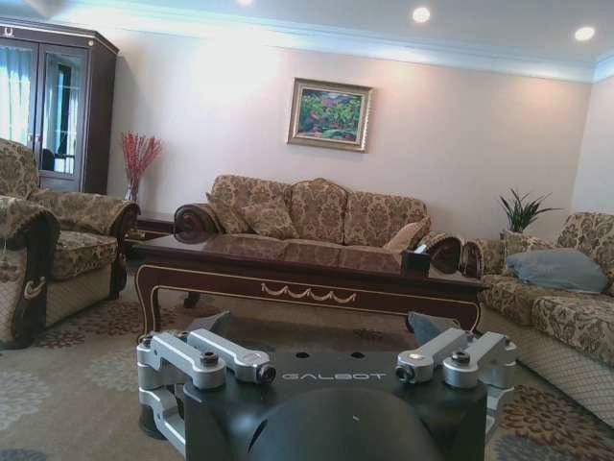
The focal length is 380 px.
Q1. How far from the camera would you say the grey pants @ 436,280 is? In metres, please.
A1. No grey pants visible.

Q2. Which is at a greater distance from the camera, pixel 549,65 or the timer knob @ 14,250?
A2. Not found.

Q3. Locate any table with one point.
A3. 307,279

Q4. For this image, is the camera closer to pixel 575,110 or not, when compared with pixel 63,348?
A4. No.

